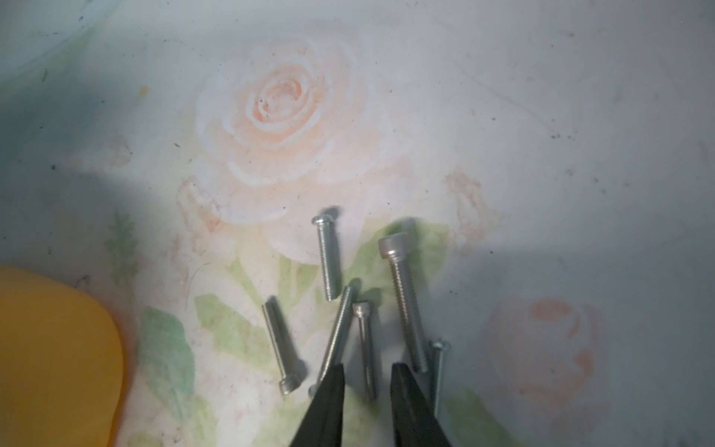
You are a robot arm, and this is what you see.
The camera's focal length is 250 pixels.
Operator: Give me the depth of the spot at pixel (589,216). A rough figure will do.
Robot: Estimated at 9 cm.
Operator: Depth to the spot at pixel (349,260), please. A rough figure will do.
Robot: That's 11 cm.
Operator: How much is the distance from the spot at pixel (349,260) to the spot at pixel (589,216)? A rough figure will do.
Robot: They're about 9 cm apart.
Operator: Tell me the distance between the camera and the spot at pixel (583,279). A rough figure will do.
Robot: It's about 9 cm away.
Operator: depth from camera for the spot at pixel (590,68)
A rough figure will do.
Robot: Roughly 10 cm.
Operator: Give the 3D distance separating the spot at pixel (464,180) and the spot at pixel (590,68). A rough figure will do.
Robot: I get 6 cm.
